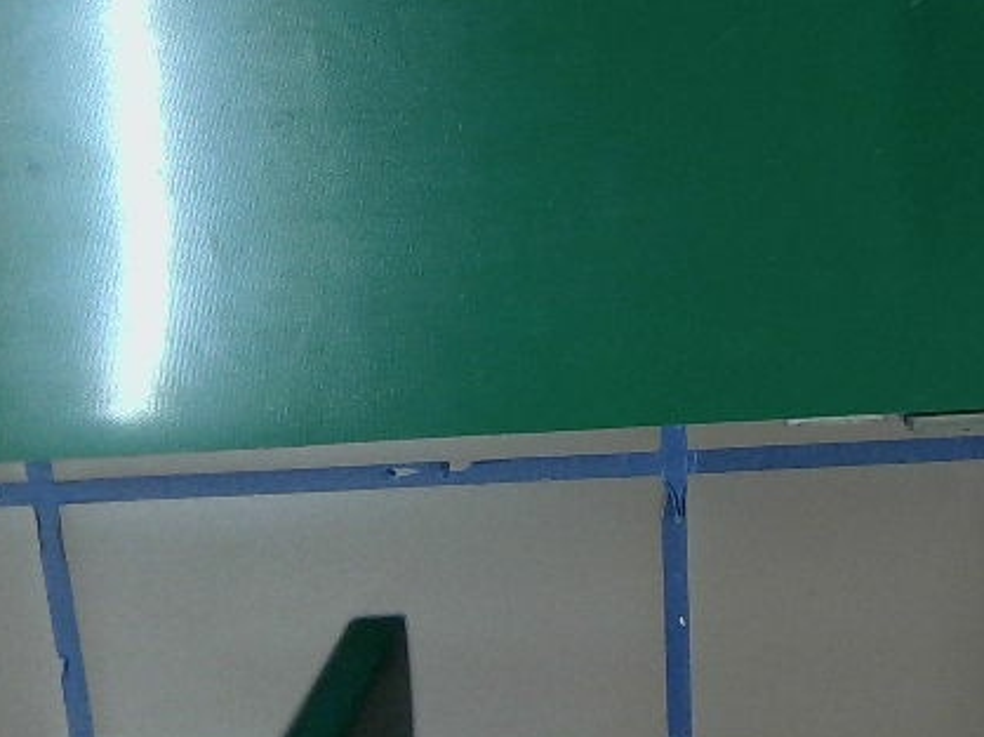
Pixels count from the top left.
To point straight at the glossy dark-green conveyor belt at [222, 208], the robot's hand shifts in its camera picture up.
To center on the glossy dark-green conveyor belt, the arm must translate left.
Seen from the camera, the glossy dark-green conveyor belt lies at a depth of 13.1 in.
